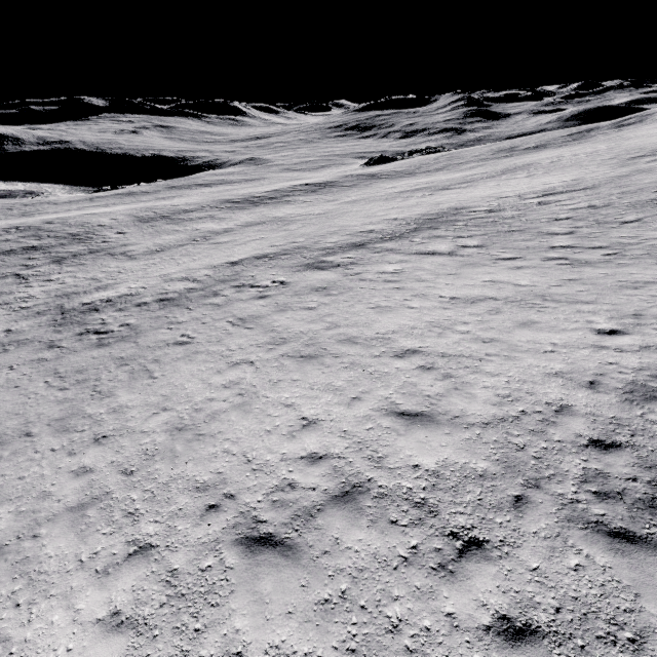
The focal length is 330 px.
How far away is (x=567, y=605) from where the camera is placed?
453cm

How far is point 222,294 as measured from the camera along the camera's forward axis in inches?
683

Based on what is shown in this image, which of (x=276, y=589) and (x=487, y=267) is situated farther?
(x=487, y=267)

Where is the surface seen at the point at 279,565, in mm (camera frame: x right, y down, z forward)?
(-813, 3945, 5477)

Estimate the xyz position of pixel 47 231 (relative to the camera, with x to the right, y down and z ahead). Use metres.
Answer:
(-32.45, -11.21, 37.97)

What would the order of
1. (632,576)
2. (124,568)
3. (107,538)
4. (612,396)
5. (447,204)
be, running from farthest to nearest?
(447,204), (612,396), (107,538), (124,568), (632,576)

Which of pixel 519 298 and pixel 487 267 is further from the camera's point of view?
pixel 487 267

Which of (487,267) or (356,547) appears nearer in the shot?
(356,547)

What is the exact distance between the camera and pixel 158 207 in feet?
156

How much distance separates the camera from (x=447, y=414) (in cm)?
783

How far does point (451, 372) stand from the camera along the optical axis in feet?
30.0

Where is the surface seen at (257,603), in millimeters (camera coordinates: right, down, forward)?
(-1096, 4219, 5047)

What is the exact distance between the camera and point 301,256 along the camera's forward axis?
69.1 feet

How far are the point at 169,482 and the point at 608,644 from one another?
778 cm

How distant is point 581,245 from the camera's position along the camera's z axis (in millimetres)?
15680

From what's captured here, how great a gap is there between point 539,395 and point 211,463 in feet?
26.1

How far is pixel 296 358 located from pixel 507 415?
6246mm

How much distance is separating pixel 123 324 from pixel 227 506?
12.8 metres

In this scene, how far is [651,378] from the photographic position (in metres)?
7.86

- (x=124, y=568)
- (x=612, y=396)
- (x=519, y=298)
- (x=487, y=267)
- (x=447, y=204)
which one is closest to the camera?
(x=124, y=568)

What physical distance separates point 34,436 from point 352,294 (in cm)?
1193

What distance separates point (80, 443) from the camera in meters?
8.98

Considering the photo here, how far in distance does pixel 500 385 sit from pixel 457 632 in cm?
548
